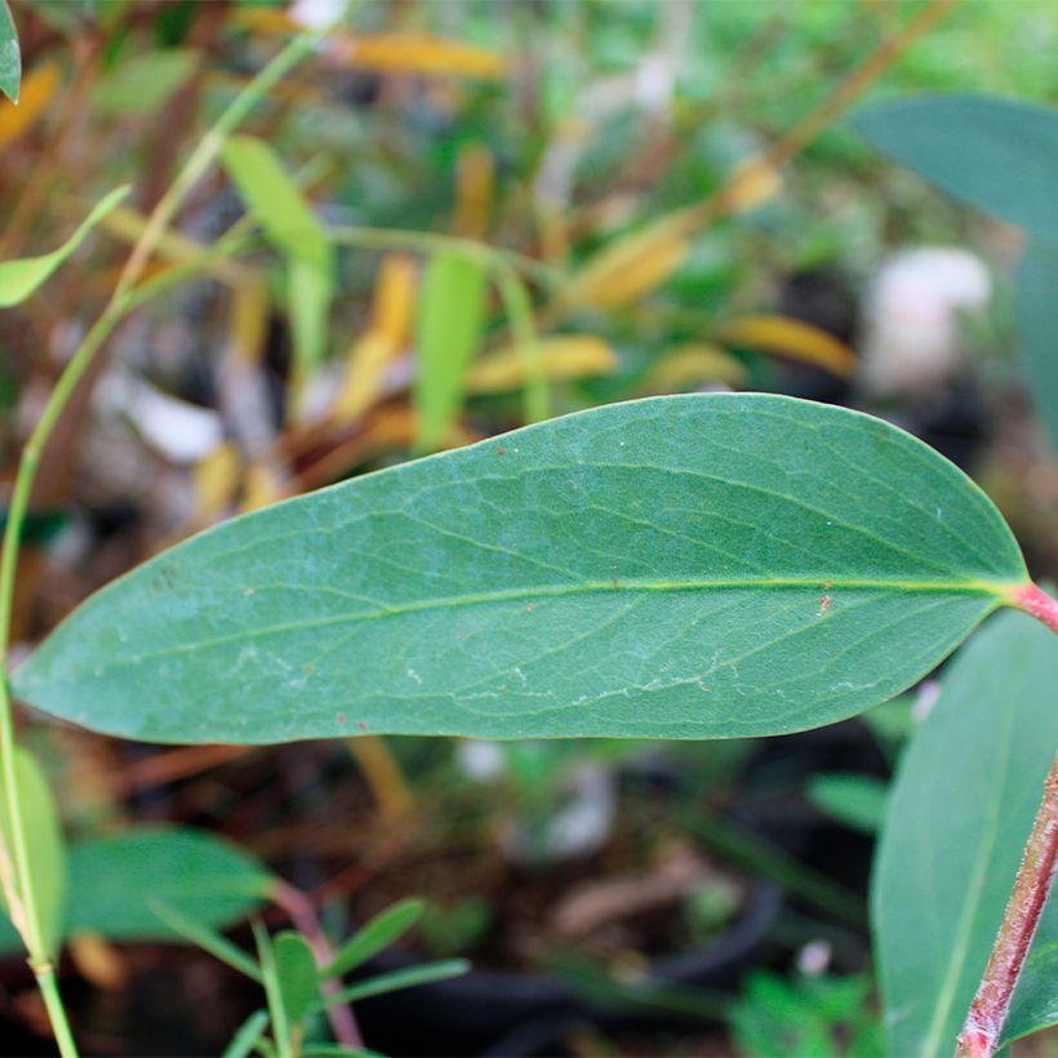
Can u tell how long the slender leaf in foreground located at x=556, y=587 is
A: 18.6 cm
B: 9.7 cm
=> B
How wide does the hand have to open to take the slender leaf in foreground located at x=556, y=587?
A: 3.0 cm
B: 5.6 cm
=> A
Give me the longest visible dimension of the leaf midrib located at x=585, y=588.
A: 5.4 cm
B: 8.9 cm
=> B
